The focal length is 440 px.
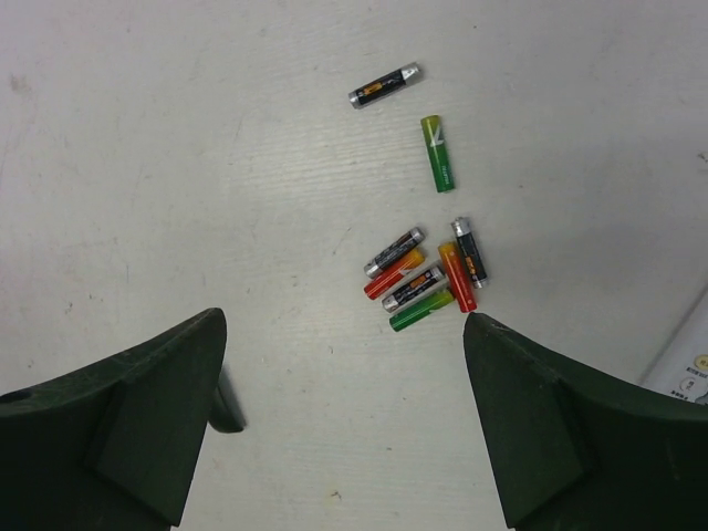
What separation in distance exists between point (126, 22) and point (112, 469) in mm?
306

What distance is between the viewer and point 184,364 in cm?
11.2

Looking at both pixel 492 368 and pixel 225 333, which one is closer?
pixel 492 368

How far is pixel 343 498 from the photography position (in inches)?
12.72

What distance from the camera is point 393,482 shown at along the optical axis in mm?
308

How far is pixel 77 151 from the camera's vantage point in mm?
319

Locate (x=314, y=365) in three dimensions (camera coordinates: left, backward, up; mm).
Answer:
(26, -304, -71)

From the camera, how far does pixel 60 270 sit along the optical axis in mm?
349

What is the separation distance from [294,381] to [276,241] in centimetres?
10.1

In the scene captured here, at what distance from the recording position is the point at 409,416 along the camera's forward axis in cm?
29.3

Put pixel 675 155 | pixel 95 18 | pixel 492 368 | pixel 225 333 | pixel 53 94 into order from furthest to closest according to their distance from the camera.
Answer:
pixel 53 94 > pixel 95 18 > pixel 675 155 > pixel 225 333 > pixel 492 368

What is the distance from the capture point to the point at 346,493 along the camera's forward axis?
32.1cm

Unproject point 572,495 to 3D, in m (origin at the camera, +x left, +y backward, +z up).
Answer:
(-0.040, -0.077, -0.041)

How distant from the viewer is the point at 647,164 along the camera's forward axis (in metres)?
0.224

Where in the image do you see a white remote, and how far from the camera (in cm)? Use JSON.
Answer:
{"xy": [685, 356], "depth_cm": 22.2}

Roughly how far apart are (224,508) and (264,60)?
0.345 meters

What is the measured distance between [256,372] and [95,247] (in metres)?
0.158

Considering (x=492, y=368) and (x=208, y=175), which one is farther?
(x=208, y=175)
